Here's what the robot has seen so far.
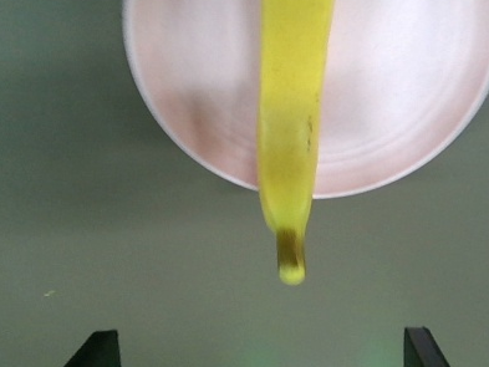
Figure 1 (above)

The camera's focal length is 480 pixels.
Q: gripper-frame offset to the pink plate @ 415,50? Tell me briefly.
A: It needs 3.1 inches to the right, 4.3 inches up and 4.6 inches forward.
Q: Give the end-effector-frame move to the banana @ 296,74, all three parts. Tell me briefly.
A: It needs 0.5 inches to the right, 3.7 inches up and 3.8 inches forward.
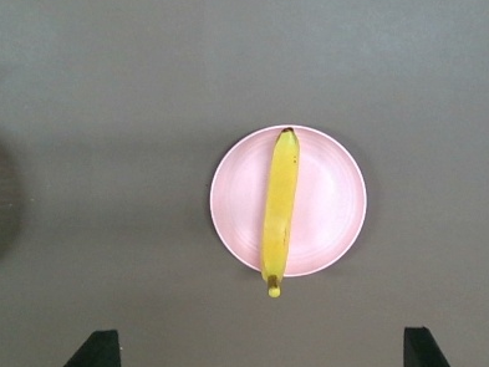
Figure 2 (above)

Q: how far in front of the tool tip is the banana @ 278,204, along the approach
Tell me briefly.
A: About 17.0 inches along the axis.
